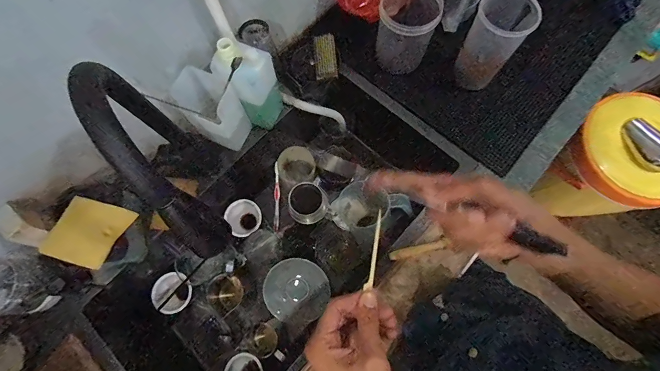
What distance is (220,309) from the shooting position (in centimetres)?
73.9

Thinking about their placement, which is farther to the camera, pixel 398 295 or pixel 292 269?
pixel 292 269

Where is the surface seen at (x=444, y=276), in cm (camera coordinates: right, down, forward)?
(20.6, 16.4, 60.4)

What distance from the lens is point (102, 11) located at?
41.8 cm

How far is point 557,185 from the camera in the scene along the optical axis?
3.033 ft

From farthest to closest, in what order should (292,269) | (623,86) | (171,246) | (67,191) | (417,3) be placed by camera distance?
(623,86)
(292,269)
(171,246)
(417,3)
(67,191)

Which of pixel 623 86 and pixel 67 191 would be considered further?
pixel 623 86

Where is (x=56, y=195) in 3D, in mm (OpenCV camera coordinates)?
(-469, 17, 557)

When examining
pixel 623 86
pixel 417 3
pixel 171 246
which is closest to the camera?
pixel 417 3

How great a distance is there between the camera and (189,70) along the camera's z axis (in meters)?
0.556

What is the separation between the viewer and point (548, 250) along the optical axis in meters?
0.339

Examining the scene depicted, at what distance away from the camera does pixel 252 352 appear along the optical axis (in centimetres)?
71.9

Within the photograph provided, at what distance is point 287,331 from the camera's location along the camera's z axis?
0.772 metres

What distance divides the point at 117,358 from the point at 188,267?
0.655 ft

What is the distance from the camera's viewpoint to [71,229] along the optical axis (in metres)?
0.500

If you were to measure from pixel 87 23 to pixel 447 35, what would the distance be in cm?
70.4

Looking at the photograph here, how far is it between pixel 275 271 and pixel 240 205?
176 mm

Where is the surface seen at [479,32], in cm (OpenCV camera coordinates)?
(29.5, -30.2, 64.5)

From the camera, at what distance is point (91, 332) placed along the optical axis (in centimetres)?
59.6

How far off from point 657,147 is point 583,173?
6.43 inches

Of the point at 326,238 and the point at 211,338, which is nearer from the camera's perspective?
the point at 211,338

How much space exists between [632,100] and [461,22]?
1.676 ft

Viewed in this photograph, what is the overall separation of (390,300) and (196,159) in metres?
0.455
